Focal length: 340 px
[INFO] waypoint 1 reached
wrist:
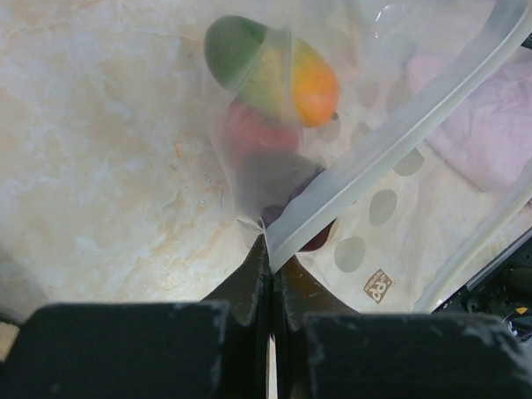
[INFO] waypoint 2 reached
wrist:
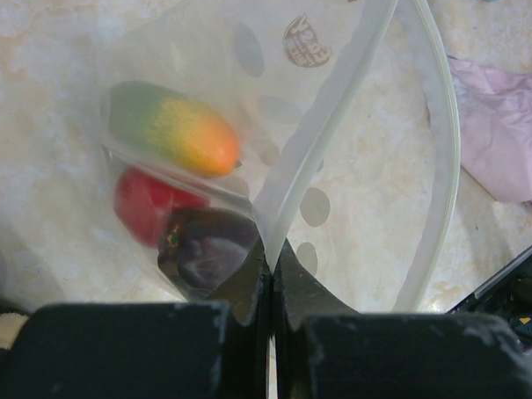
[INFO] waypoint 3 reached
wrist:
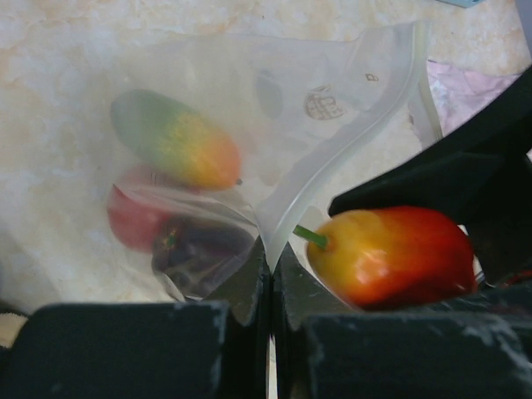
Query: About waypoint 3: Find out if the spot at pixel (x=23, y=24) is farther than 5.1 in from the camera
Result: yes
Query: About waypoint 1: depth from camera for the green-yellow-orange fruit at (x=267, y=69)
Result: It's roughly 15.4 in from the lens.
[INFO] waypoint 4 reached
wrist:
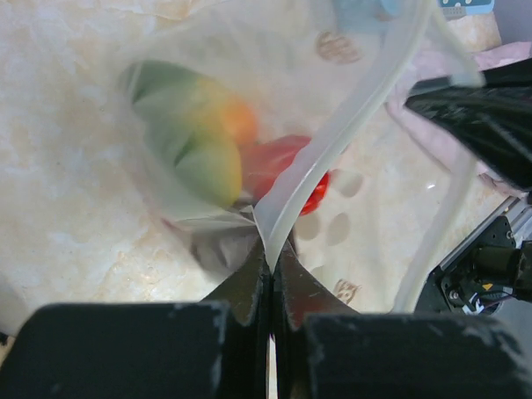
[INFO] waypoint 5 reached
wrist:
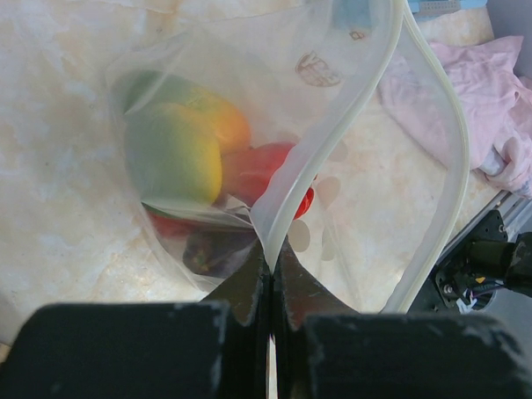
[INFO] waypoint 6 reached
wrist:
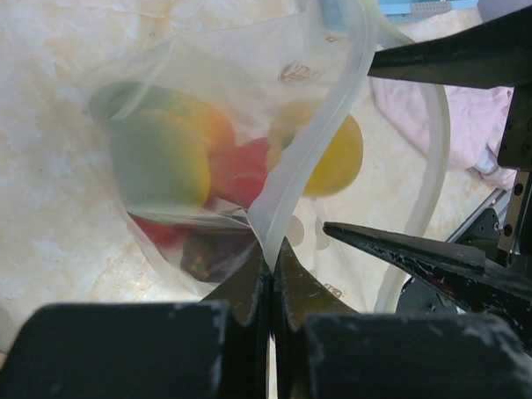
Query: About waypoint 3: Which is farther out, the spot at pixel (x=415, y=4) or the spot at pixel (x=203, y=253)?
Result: Looks like the spot at pixel (x=415, y=4).
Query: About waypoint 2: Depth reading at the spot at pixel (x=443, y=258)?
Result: Its depth is about 18.9 in.
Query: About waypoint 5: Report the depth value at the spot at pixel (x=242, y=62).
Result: About 14.9 in from the camera.
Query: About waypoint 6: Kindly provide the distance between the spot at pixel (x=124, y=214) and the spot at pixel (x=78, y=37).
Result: I'd say 6.5 in.
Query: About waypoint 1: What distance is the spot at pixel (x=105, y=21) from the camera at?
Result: 13.5 in.
